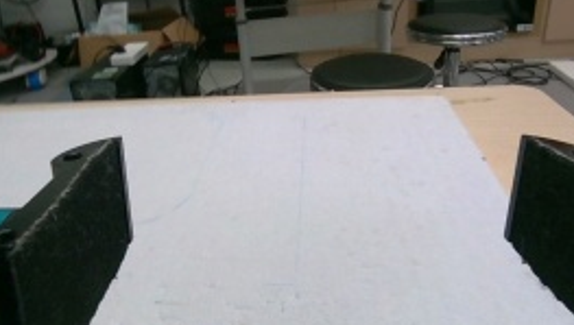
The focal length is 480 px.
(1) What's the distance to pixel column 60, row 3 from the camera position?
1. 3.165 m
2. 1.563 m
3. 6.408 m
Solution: 1. 3.165 m
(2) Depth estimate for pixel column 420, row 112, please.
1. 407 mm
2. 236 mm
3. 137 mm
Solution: 1. 407 mm
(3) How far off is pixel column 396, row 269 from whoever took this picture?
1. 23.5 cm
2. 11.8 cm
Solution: 1. 23.5 cm
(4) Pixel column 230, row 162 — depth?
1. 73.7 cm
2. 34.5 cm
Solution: 2. 34.5 cm
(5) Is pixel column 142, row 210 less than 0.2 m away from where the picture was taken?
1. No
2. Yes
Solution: 1. No
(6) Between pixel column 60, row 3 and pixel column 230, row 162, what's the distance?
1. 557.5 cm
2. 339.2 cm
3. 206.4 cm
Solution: 2. 339.2 cm
